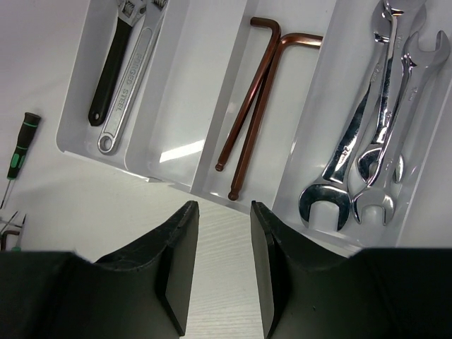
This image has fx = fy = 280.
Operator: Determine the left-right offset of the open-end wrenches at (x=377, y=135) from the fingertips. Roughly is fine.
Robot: Right by 136 millimetres.
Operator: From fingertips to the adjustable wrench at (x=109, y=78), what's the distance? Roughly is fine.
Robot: ~266 millimetres.
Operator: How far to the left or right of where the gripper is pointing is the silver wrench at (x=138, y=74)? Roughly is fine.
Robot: Left by 102 millimetres.
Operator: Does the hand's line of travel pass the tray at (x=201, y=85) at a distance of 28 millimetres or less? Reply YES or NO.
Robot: NO.
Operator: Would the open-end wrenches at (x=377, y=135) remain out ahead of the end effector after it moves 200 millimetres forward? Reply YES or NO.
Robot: NO.
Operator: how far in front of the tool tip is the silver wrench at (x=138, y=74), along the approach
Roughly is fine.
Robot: ~215 millimetres.
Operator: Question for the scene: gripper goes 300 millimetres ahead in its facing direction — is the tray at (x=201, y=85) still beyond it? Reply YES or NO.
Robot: NO.
